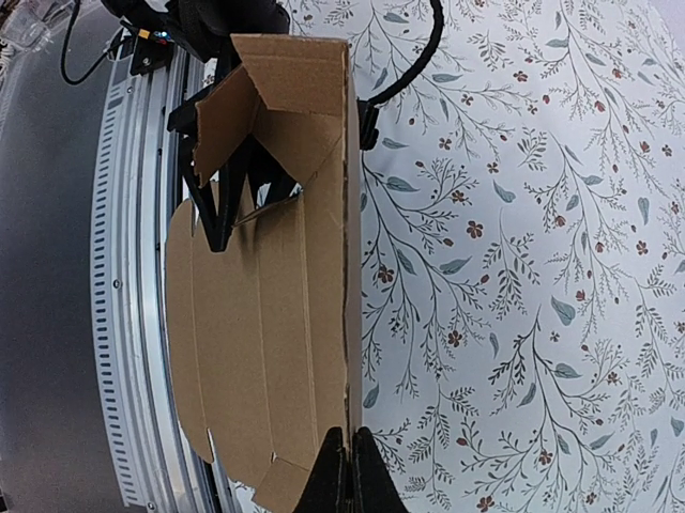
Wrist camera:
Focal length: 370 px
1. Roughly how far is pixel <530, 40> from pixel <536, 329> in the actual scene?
0.345 meters
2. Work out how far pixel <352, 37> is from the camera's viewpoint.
0.388 meters
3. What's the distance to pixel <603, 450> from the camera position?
0.278 meters
